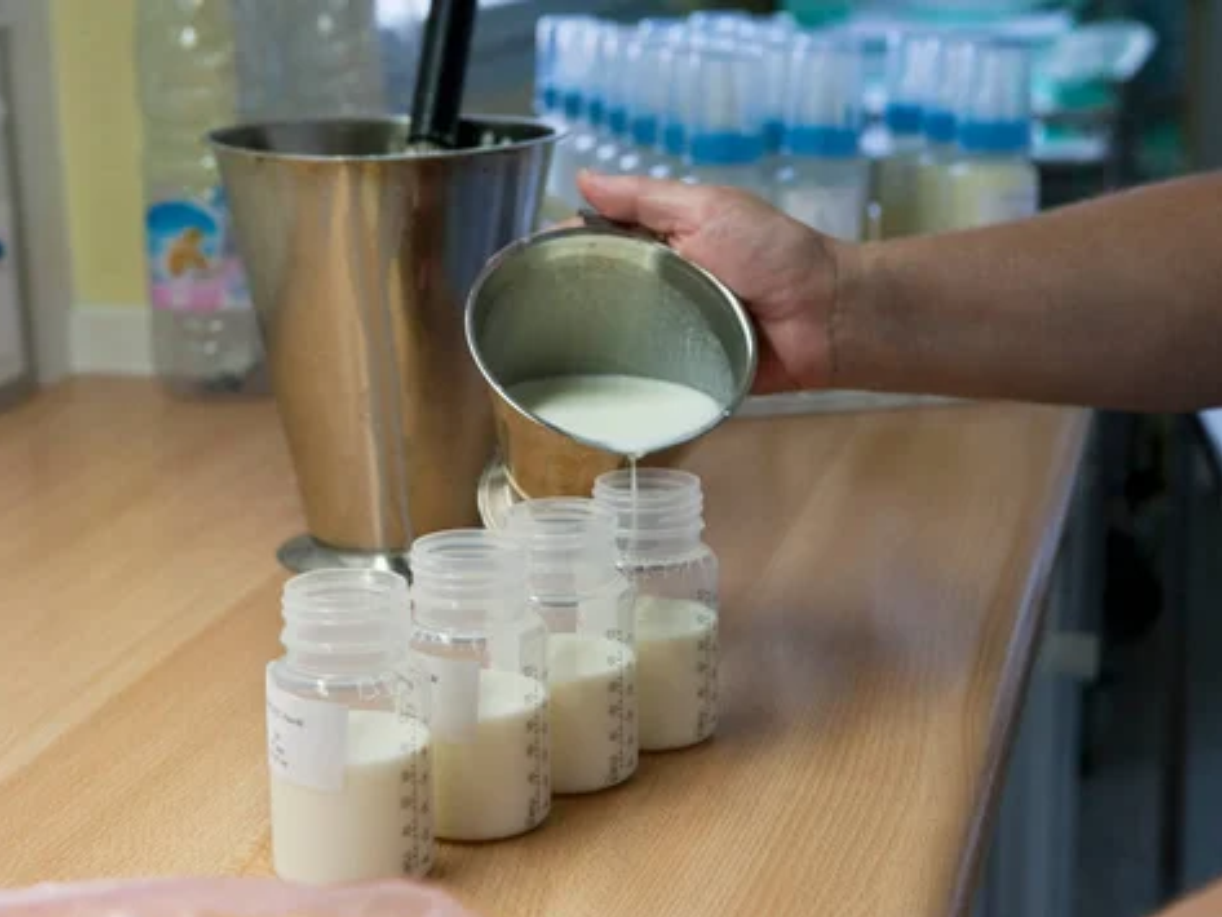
| the metal measuring cup grip opening (meters) | 0.1 |
| longest extent of the metal mixing jug (meters) | 0.2 |
| depth reading for the metal mixing jug (meters) | 1.4 |
| the metal measuring cup distance from viewpoint (meters) | 1.4 |
| the metal measuring cup at pixel (600, 334) ↔ the metal mixing jug at pixel (375, 311) distance (meters) | 0.1 |
